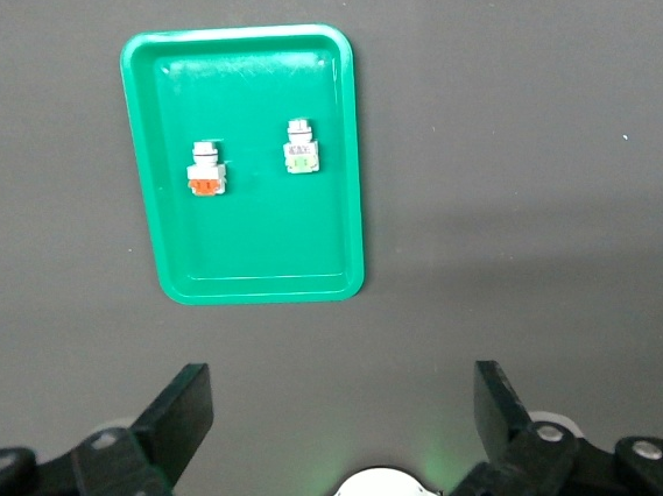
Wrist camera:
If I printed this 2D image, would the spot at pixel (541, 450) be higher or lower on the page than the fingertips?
lower
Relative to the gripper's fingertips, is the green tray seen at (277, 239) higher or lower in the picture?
higher
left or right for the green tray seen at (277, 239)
left
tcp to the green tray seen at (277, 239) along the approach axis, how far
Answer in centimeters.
42.5cm
